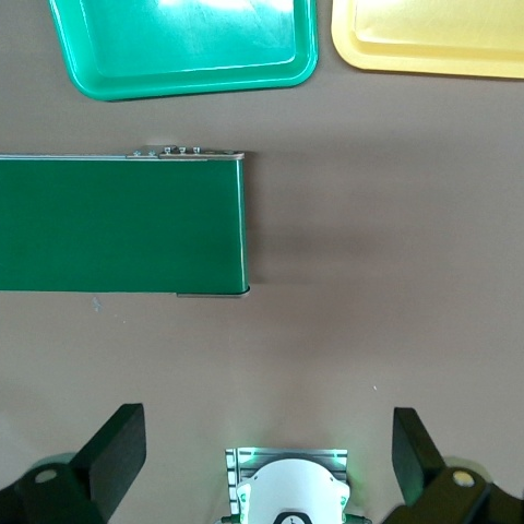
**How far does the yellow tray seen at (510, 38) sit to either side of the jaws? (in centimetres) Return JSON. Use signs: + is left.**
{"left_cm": -23}

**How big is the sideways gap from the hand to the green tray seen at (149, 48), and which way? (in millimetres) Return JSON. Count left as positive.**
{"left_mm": 143}

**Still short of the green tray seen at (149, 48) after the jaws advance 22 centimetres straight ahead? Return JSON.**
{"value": true}

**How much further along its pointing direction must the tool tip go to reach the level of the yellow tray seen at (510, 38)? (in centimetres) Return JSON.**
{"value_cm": 29}

